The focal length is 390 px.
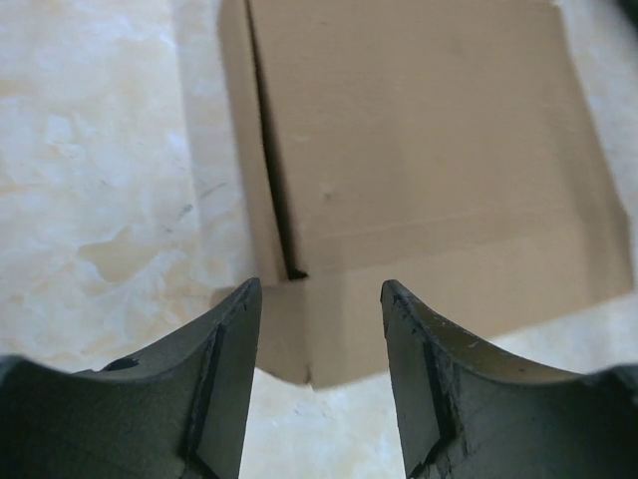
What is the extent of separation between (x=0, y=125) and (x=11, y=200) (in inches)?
1.64

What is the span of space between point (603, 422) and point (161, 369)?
65mm

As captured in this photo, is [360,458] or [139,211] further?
[360,458]

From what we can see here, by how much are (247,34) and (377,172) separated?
0.100 m

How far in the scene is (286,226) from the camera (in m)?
0.197

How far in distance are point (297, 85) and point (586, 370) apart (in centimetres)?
37.4

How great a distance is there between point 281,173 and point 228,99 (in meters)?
0.099

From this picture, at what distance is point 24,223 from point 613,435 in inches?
10.26

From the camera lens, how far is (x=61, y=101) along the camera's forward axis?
223 mm

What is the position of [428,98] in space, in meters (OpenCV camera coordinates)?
(0.065, -0.088, 0.241)

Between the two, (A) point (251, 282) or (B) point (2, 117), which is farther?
(B) point (2, 117)

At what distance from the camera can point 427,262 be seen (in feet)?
0.712

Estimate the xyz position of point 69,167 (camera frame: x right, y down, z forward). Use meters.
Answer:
(-0.146, -0.042, 0.221)

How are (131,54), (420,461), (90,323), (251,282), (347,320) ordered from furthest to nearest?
(131,54) → (90,323) → (347,320) → (251,282) → (420,461)

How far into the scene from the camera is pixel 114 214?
0.228 meters

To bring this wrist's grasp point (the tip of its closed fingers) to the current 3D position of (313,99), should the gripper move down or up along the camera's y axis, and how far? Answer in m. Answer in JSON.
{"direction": "up", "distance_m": 0.095}

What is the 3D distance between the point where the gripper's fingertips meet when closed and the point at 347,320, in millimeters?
53

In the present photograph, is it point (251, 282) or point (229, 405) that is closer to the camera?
point (229, 405)

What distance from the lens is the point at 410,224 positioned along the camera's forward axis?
8.53 inches

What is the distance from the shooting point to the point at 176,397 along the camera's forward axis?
0.066 meters

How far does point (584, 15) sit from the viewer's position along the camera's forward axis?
42.0 cm

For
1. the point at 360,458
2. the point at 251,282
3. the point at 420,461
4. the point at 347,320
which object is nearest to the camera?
the point at 420,461

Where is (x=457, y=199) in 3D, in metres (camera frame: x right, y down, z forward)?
(0.080, -0.025, 0.233)

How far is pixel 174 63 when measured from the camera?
0.249 m

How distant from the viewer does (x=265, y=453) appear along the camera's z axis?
0.249 meters

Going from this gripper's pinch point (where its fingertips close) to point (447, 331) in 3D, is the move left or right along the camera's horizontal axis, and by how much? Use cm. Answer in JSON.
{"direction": "right", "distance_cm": 2.9}

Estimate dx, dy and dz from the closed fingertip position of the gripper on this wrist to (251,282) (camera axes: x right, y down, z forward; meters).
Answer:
(-0.028, -0.003, -0.005)
